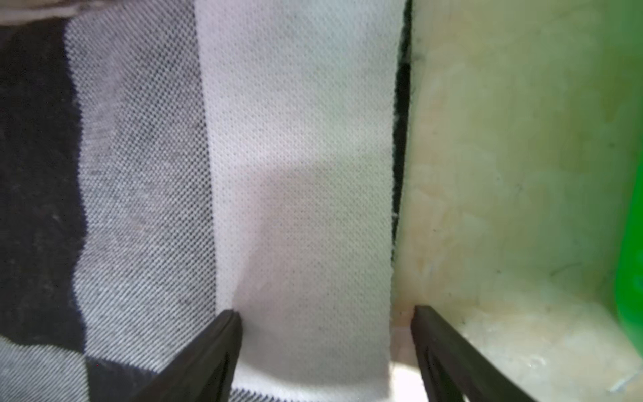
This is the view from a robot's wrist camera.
* **depth order point 127,371 vs point 551,251 - farther:** Point 127,371
* **d(point 408,130, point 127,371):** 0.174 metres
* **point 449,100 z distance from camera:** 0.087 metres
* **point 534,298 depth value:** 0.084 metres
* **straight-line distance point 534,298 to point 491,143:** 0.057 metres
* **point 408,130 depth value:** 0.090 metres
* **point 491,143 depth value:** 0.085 metres
